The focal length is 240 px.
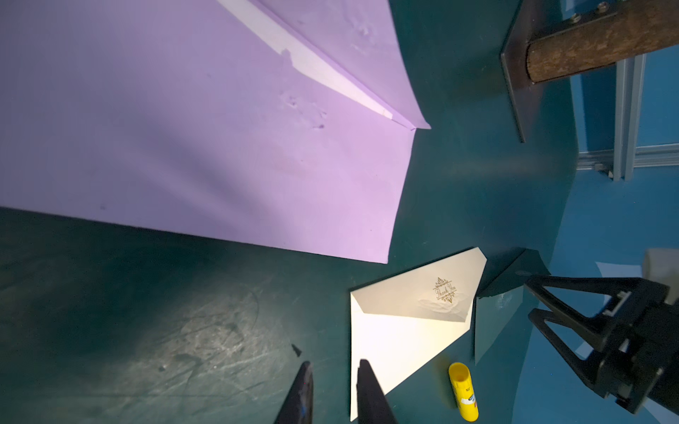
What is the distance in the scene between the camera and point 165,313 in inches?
4.27

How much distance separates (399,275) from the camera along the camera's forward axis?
0.210 m

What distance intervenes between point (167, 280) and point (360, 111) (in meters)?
0.140

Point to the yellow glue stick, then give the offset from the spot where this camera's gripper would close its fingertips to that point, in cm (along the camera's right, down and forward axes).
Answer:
[463,390], offset (16.1, 14.4, 20.2)

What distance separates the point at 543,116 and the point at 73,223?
54.8cm

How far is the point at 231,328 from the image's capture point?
0.420ft

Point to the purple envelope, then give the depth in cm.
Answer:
(220,147), 11.2 cm

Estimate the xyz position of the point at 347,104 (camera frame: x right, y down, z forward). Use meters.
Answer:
(0.008, -0.071, 0.150)

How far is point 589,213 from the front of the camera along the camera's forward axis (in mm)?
571

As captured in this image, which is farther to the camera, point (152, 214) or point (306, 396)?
point (152, 214)

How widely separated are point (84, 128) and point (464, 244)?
315 millimetres

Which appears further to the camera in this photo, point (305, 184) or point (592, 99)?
point (592, 99)

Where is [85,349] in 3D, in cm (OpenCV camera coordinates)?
(-10.0, 4.6, 9.4)

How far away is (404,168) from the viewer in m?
0.193

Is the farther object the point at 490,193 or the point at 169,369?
the point at 490,193

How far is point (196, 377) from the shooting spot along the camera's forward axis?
12.1 cm

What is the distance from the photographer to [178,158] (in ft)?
0.336

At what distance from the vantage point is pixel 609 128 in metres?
0.531

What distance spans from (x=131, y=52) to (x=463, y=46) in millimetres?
253

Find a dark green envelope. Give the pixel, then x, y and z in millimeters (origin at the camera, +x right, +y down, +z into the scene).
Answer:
(492, 323), at (250, 145, 378)
